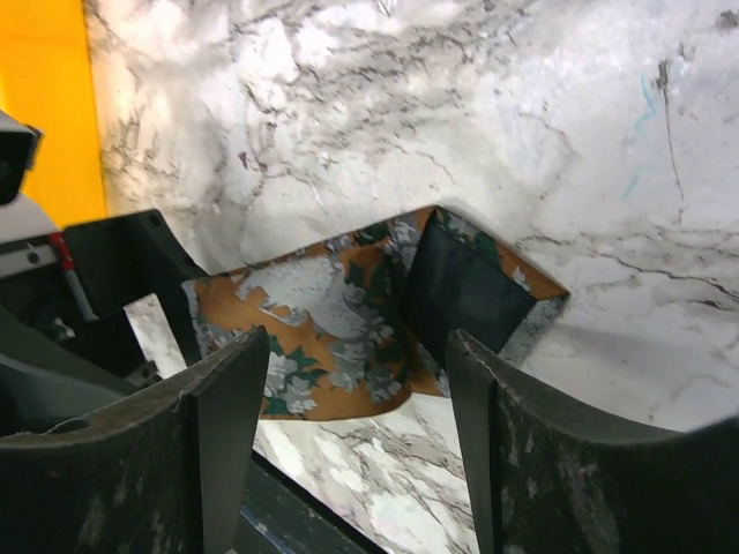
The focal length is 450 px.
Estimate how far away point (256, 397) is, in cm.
13.6
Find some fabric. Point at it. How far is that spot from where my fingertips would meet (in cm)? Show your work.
Where the fingertips would meet: pixel (355, 339), depth ≈ 14.9 cm
Fabric: pixel (348, 358), depth ≈ 16.8 cm
Forward = object depth − fingertip depth = 16.8 − 14.9 = 1.9 cm
Right of the fingertips ≈ -0.3 cm
Down from the fingertips ≈ 0.9 cm
Straight-line distance = √(forward² + right² + down²) = √(1.9² + (-0.3)² + 0.9²) = 2.1 cm
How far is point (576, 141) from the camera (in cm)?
13.7
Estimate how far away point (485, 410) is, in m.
0.098
